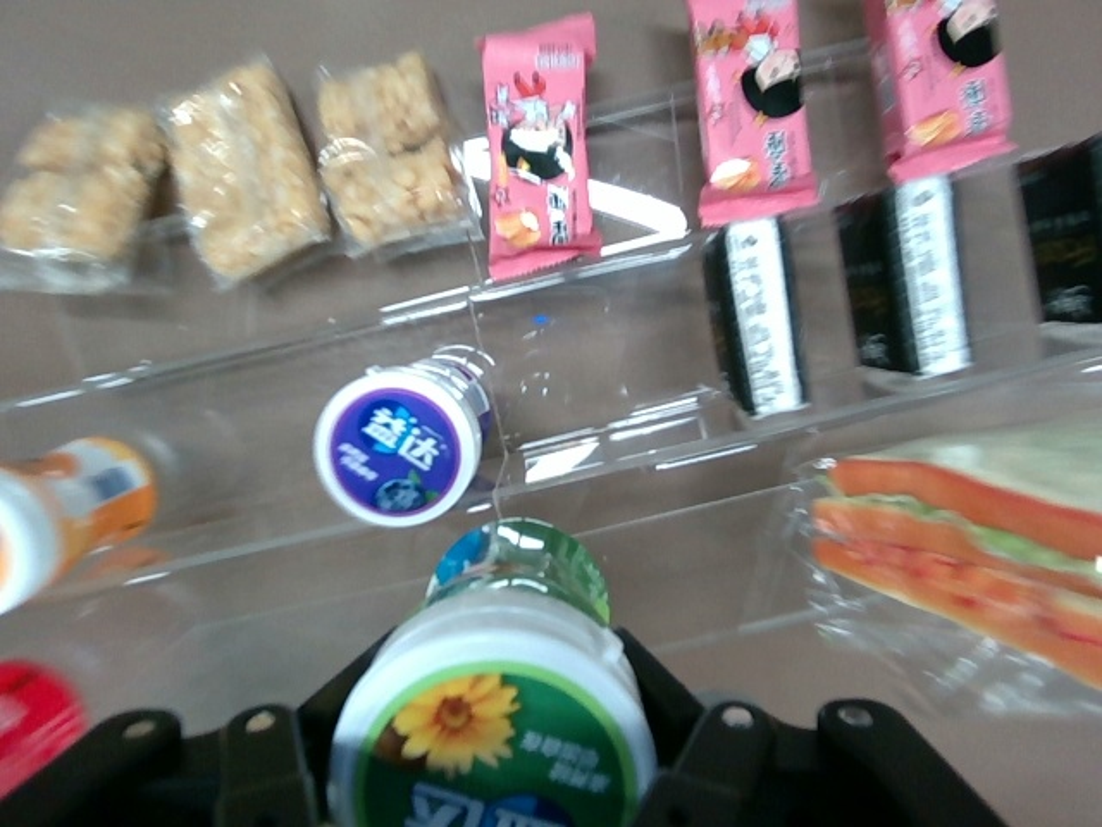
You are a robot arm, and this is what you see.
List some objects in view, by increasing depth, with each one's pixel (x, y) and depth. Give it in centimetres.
1. packaged sandwich: [997, 534], 18.4 cm
2. black snack packet: [748, 267], 24.5 cm
3. black snack packet: [899, 255], 24.8 cm
4. black snack packet: [1061, 190], 26.3 cm
5. orange gum bottle: [86, 495], 26.8 cm
6. pink snack packet: [939, 66], 30.9 cm
7. pink snack packet: [534, 80], 31.0 cm
8. pink snack packet: [753, 123], 31.2 cm
9. packaged sandwich: [395, 178], 32.6 cm
10. packaged sandwich: [83, 186], 33.6 cm
11. packaged sandwich: [243, 169], 34.3 cm

